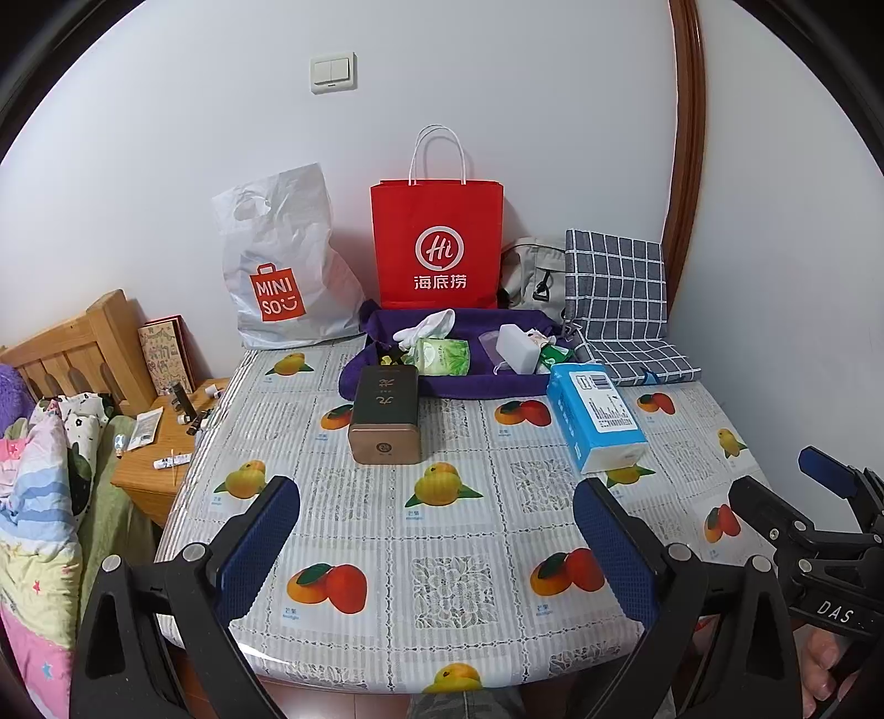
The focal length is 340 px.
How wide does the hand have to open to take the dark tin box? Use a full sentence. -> A gripper closing on the dark tin box needs an opening of about 78 millimetres.
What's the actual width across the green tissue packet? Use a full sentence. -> The real width of the green tissue packet is roughly 53 millimetres.
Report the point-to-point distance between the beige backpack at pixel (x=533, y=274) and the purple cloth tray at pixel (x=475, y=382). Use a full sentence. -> The distance of the beige backpack from the purple cloth tray is about 291 millimetres.
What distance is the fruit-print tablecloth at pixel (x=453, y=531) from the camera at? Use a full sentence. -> The camera is separated from the fruit-print tablecloth by 339 millimetres.
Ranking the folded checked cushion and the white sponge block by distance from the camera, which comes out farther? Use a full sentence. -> Between the folded checked cushion and the white sponge block, the one lying at greater depth is the folded checked cushion.
